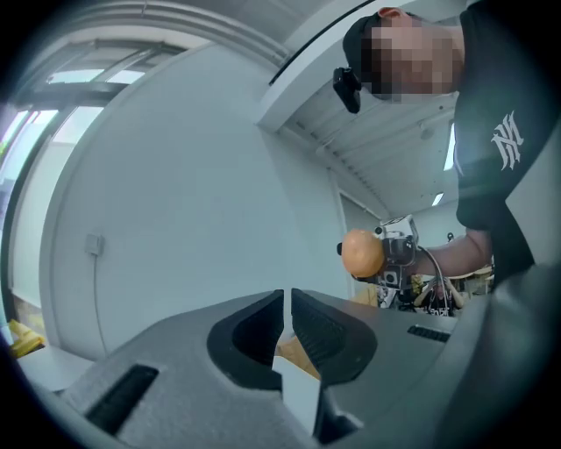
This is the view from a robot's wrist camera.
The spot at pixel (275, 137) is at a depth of 120.8 centimetres.
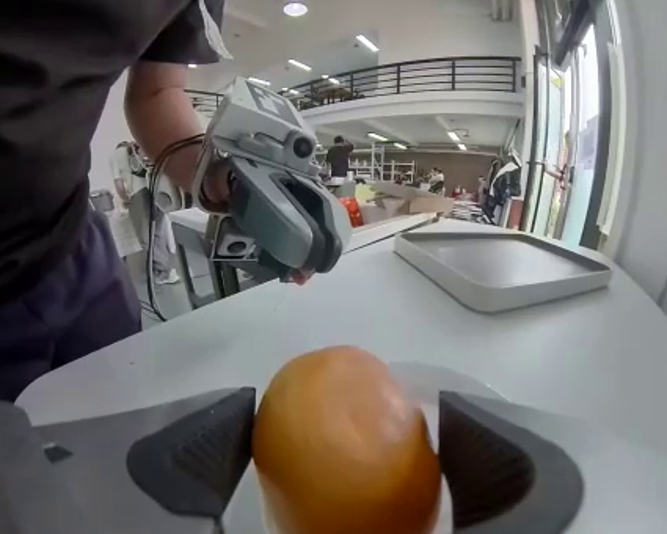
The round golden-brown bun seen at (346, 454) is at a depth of 7.0 centimetres.
